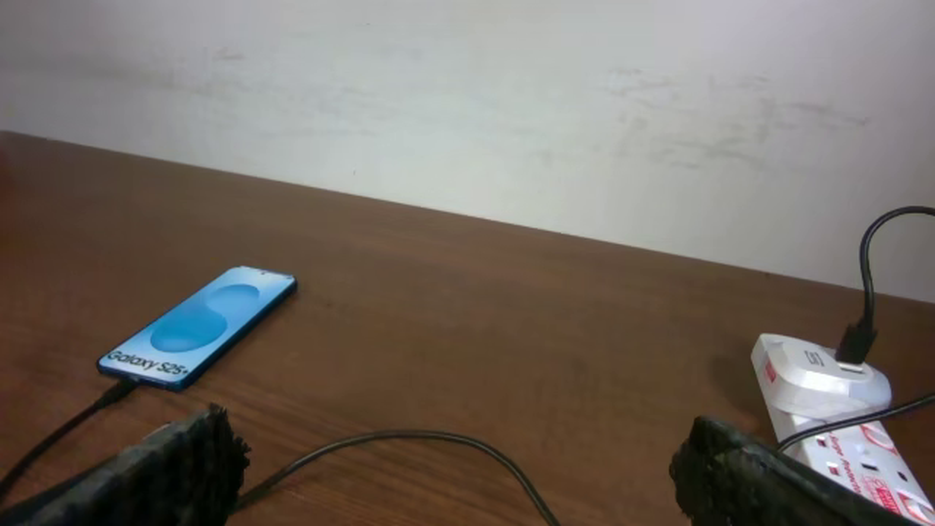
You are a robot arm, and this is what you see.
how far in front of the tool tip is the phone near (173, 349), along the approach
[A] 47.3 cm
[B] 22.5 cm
[B]

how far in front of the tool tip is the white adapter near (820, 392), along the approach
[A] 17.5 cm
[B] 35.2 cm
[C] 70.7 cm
[A]

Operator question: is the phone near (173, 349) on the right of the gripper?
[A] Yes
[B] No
[B]

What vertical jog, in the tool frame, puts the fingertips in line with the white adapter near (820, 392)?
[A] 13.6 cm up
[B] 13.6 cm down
[B]

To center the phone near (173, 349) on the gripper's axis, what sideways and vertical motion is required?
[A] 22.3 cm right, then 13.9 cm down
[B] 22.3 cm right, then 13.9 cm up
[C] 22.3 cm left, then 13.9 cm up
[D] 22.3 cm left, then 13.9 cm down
[D]

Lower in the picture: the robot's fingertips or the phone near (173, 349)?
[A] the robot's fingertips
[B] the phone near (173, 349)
[A]

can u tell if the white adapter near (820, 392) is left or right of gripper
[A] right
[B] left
[A]

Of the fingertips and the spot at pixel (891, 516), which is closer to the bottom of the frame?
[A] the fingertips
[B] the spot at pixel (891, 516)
[B]

